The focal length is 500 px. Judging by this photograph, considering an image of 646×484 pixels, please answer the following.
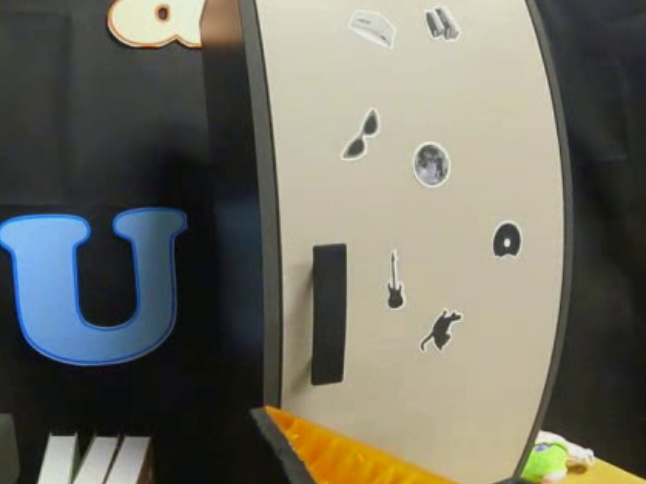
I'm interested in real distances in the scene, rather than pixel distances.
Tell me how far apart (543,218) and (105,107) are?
0.713 meters

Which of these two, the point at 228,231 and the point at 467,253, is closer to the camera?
the point at 467,253

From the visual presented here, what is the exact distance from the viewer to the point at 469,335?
20.02 inches

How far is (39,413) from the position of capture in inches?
29.72

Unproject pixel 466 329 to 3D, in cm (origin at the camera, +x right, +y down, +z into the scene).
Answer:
(15.8, 10.4, 50.6)

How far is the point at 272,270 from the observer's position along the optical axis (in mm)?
448

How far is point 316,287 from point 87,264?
1.715 ft

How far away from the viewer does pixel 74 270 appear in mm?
763

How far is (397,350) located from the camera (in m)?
0.485

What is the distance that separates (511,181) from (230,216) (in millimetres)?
332

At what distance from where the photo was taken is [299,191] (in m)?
0.446

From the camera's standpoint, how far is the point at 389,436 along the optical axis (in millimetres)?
501

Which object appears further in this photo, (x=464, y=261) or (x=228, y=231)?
(x=228, y=231)

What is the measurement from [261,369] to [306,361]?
45 millimetres

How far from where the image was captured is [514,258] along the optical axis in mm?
516

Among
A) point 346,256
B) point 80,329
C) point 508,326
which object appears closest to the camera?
point 346,256

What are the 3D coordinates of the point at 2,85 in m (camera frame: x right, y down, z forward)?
(-0.535, -0.305, 0.670)

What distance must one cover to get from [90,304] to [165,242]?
0.600 ft

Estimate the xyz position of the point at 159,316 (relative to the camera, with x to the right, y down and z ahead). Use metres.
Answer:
(-0.281, 0.156, 0.834)

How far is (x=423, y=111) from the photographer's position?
0.472 meters

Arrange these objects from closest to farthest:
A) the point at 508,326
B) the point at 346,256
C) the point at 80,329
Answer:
the point at 346,256 < the point at 508,326 < the point at 80,329

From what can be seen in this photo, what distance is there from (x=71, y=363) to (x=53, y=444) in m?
0.221

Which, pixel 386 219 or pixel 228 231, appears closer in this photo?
pixel 386 219
